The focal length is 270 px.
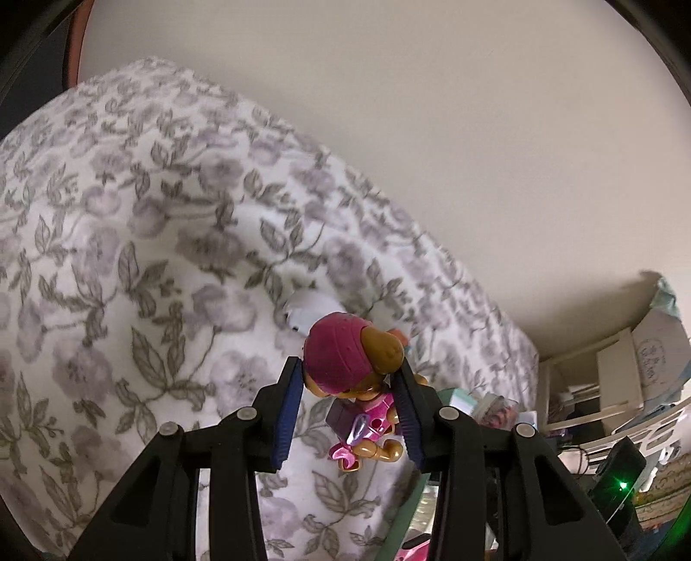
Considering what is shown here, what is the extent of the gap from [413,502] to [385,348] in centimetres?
25.5

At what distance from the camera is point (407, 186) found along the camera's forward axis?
42.7cm

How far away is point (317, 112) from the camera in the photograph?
1.253ft

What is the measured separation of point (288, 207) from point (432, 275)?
24.8cm

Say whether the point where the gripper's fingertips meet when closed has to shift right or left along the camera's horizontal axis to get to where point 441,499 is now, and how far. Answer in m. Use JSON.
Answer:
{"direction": "right", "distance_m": 0.024}

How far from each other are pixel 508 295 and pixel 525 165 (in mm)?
288

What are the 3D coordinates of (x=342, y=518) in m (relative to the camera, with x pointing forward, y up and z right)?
(0.206, -0.231, -0.002)

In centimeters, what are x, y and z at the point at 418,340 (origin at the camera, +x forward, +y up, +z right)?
(34.7, -5.9, 10.0)

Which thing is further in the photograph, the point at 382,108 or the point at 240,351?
the point at 382,108

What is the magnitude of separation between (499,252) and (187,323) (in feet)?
1.67

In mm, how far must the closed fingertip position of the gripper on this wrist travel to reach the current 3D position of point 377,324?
197

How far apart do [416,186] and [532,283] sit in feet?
1.05

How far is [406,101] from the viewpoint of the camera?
32.3 centimetres

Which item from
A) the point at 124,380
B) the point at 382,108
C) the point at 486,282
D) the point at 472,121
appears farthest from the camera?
the point at 486,282

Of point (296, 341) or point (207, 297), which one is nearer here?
point (207, 297)

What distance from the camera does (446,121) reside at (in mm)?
323

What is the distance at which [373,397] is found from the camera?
107 mm

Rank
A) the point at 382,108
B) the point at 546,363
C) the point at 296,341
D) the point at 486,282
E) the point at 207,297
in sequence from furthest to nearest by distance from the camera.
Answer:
the point at 546,363 → the point at 486,282 → the point at 382,108 → the point at 296,341 → the point at 207,297

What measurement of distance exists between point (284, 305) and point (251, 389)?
0.09 meters

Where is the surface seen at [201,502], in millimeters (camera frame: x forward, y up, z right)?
(154, -180, -124)

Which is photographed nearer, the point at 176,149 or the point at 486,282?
the point at 176,149

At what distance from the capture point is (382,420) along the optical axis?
0.11 meters

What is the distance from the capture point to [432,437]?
0.07 metres

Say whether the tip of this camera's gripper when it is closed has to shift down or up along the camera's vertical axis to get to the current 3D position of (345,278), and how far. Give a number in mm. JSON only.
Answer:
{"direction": "up", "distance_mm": 57}

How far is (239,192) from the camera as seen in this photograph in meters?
0.29

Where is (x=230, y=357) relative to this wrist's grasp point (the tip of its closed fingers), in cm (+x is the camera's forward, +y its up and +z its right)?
(9.5, -2.1, -10.5)

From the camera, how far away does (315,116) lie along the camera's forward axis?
388 mm
